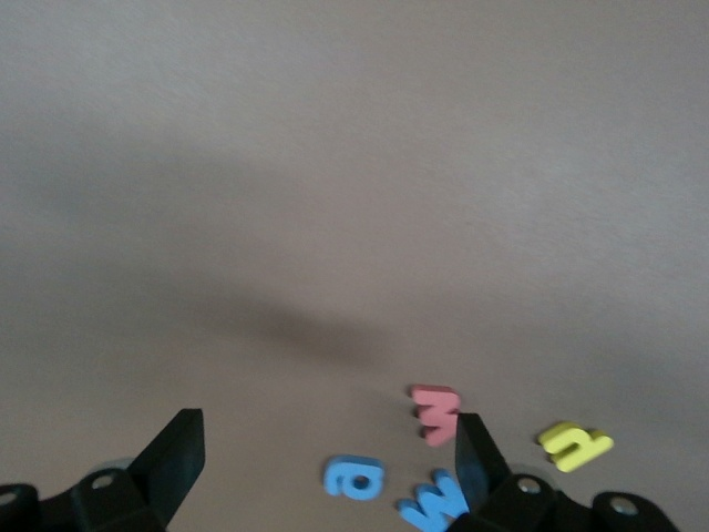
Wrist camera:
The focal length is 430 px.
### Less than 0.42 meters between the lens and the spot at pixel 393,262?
yes

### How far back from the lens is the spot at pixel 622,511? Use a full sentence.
Relative to the camera, the spot at pixel 622,511 sits at a depth of 0.093 meters.

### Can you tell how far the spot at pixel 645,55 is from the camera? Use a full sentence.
The spot at pixel 645,55 sits 0.213 meters from the camera.

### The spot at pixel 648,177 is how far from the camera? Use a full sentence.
The range from the camera to the spot at pixel 648,177 is 0.224 meters.

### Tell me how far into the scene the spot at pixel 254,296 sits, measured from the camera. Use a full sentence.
Measured from the camera, the spot at pixel 254,296 is 0.242 meters away.

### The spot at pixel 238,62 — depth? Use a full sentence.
Judging by eye, the spot at pixel 238,62 is 0.220 meters from the camera.

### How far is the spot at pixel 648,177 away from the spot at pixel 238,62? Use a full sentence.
The spot at pixel 648,177 and the spot at pixel 238,62 sit about 0.222 meters from each other.

